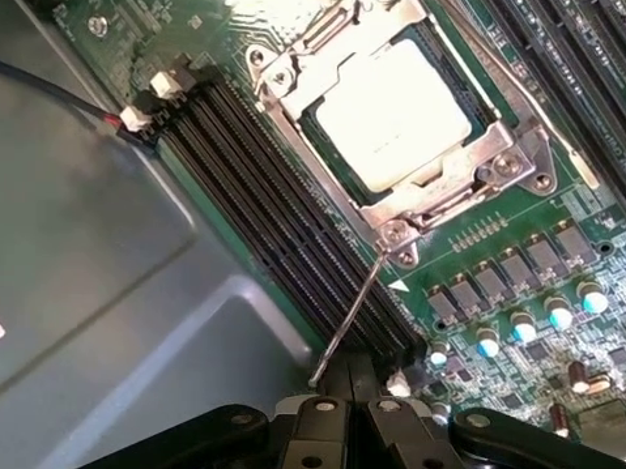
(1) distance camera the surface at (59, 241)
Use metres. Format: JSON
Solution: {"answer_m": 0.164}
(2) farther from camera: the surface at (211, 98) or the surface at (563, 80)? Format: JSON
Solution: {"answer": "surface at (211, 98)"}
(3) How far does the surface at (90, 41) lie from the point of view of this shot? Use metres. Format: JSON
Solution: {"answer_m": 0.208}
